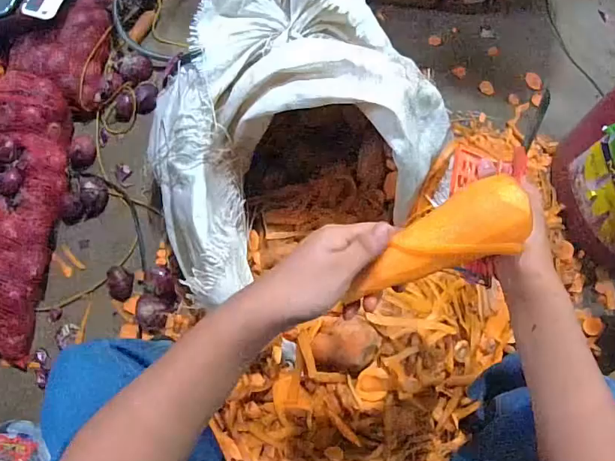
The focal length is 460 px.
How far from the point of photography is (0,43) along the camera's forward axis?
2.808ft

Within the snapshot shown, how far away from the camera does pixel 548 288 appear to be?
31.7 cm

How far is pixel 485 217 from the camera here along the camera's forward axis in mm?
306

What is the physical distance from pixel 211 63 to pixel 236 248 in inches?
10.72

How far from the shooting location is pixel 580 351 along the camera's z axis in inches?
11.76

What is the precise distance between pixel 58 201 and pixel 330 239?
0.75 m

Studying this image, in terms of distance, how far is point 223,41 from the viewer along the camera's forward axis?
2.064 feet

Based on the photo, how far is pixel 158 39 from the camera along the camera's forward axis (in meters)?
1.02

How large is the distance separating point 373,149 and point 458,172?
0.39 m

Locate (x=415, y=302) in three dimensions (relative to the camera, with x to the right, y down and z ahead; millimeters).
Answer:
(152, 100, 633)

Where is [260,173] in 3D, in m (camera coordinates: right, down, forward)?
(-0.083, -0.101, 0.817)

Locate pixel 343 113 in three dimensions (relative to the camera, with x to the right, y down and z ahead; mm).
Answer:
(61, -208, 800)

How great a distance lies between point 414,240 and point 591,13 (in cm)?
131.9

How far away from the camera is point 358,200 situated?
2.449ft

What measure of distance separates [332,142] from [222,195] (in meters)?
0.22

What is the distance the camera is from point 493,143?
939mm

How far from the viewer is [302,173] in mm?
796
